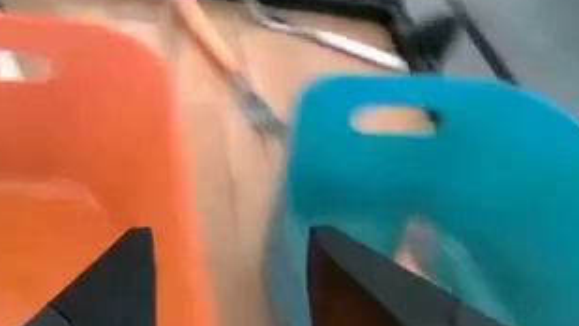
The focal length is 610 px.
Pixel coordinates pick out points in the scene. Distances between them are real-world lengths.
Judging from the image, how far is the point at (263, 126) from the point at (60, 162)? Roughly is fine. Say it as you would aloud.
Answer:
Eighteen centimetres
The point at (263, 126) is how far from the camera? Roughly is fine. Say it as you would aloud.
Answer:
Fifty centimetres
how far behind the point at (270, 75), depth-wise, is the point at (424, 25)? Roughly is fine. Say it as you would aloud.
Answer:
Ten centimetres
